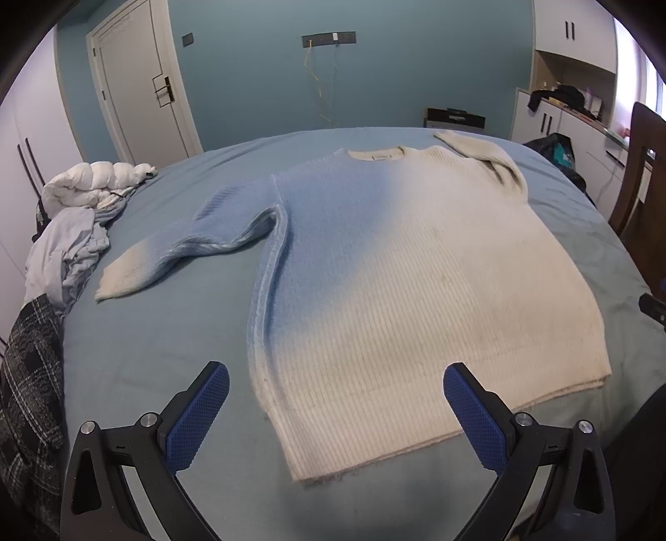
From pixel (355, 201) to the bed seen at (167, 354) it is 40.3 cm.
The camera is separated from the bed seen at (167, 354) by 29.3 cm.
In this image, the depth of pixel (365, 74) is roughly 120.7 cm.
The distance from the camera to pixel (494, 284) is 31.0 cm.
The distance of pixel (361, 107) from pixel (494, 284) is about 157.7 cm.
